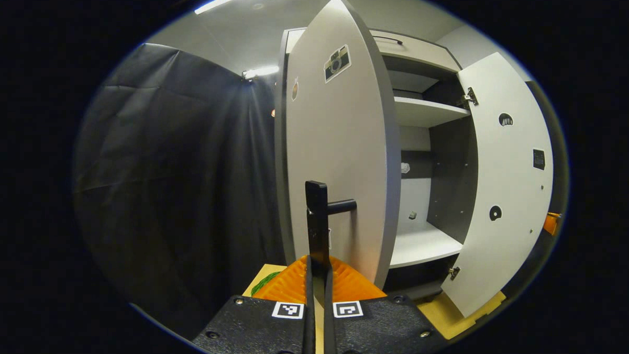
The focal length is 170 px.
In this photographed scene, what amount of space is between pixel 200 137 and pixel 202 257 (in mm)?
557

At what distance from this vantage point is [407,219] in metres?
0.542

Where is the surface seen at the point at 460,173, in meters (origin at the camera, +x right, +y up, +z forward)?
(0.414, 0.017, 0.343)

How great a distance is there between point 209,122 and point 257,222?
68.4 centimetres

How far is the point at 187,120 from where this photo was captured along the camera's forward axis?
1.473ft

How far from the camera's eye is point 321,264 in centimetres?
10.5

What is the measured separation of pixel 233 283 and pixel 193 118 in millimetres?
915

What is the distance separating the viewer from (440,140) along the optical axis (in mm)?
420

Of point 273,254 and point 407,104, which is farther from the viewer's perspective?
point 273,254

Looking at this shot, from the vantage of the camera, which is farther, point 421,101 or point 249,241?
point 249,241

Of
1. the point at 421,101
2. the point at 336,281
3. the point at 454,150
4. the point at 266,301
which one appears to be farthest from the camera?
the point at 454,150

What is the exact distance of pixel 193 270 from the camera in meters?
0.442

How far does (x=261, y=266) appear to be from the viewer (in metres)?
0.895

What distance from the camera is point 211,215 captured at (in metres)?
0.601

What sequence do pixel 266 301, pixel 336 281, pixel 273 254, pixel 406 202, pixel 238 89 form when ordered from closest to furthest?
pixel 266 301, pixel 336 281, pixel 406 202, pixel 238 89, pixel 273 254

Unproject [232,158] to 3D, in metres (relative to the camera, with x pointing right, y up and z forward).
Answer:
(-0.397, 0.102, 0.736)

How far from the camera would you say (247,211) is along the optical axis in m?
0.852

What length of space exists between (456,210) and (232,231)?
930 millimetres

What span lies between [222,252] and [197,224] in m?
0.228

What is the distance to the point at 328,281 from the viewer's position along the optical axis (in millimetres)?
90

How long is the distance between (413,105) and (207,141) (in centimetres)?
70.2

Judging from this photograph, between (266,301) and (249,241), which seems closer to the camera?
(266,301)

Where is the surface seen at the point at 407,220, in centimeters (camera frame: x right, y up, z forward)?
(35.0, -18.5, 54.3)
